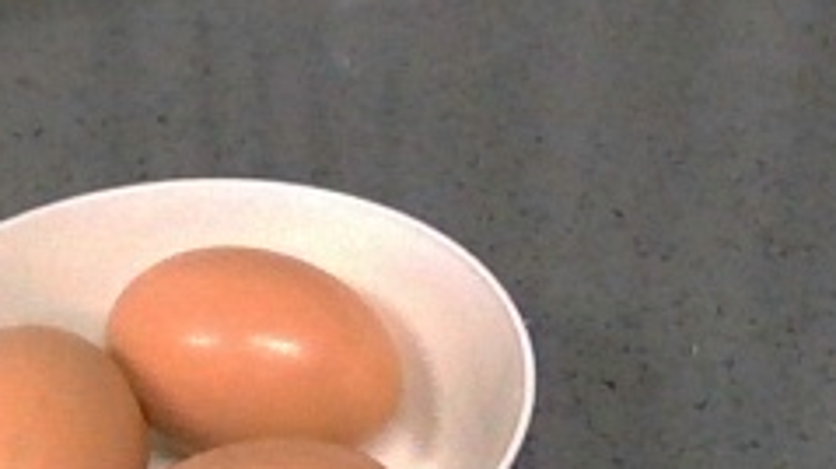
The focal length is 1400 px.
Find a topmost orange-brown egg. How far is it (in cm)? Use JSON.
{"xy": [236, 341], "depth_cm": 25.0}
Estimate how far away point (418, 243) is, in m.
0.264
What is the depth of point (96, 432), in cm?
22.8
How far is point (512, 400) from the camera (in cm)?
22.8
